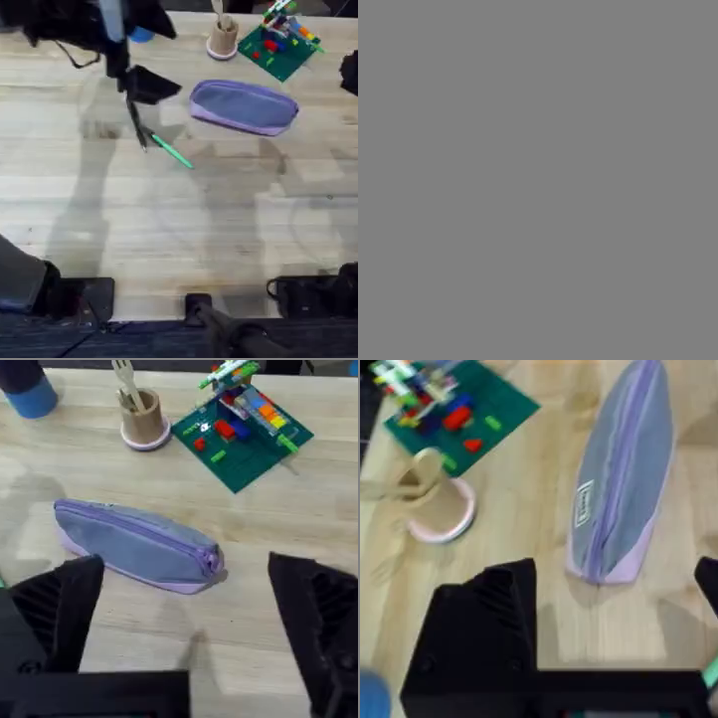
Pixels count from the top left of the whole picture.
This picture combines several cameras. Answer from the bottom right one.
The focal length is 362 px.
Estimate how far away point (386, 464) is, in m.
0.481
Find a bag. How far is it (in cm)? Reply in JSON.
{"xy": [623, 478], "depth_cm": 28.3}
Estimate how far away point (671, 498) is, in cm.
37.3
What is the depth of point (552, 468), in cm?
42.0
